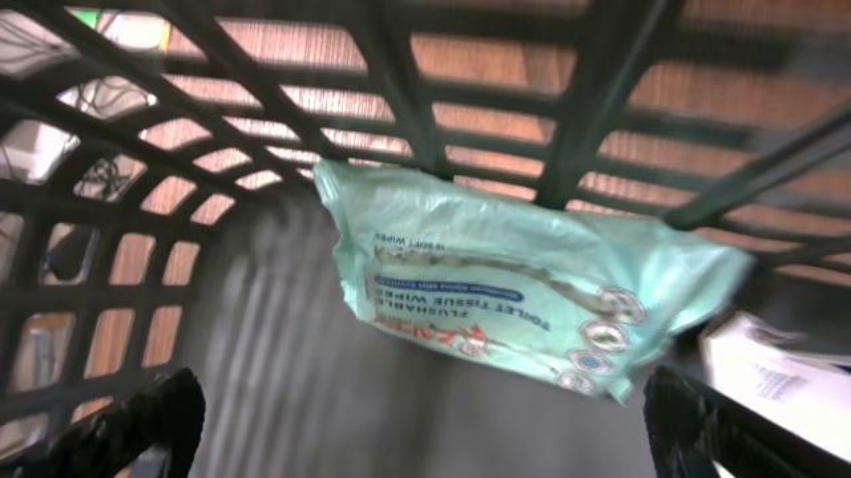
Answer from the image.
Looking at this photo, what's the depth of the teal packet? 0.134 metres
I need to center on the teal packet. Shift left or right? Right
